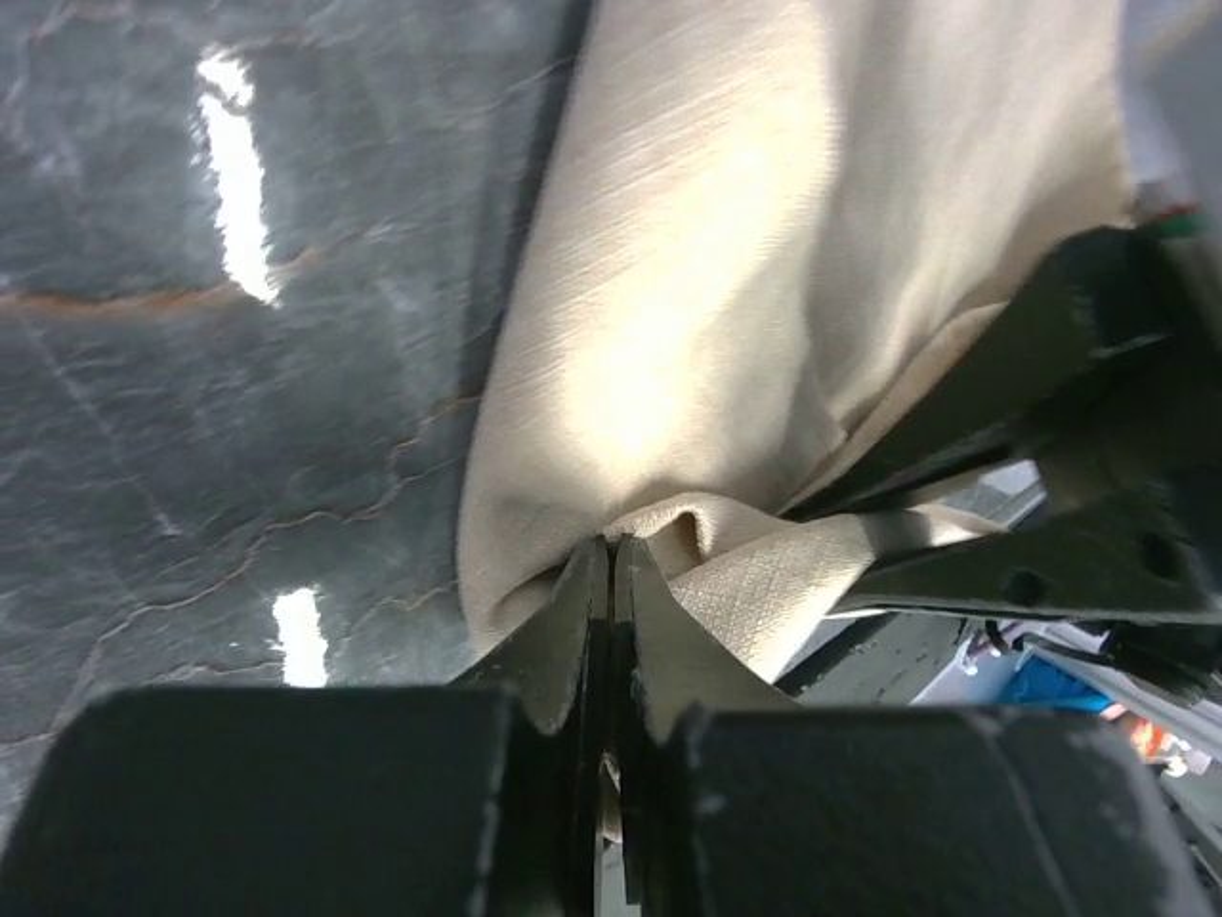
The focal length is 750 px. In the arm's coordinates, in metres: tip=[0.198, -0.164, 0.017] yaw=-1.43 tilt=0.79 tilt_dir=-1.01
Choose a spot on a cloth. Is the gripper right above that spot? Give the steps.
Cloth: at (804, 191)
Spot straight below the gripper: (564, 519)
Error right in the picture ≈ 0.053 m
Error up in the picture ≈ 0.061 m
Picture right, in the arm's axes = (cos(yaw), sin(yaw)) = (cos(-1.43), sin(-1.43)) = (0.140, -0.990)
Picture up, in the arm's axes = (-sin(yaw), cos(yaw)) = (0.990, 0.140)
Move = error right × picture right + error up × picture up = 0.053 × (0.140, -0.990) + 0.061 × (0.990, 0.140) = (0.068, -0.044) m
New position = tip + move = (0.198, -0.164) + (0.068, -0.044) = (0.266, -0.208) m
Distance to move = √(0.068² + (-0.044)²) = 0.081 m
Lined up (within 0.02 m)? 0.081 ≥ 0.02, so no
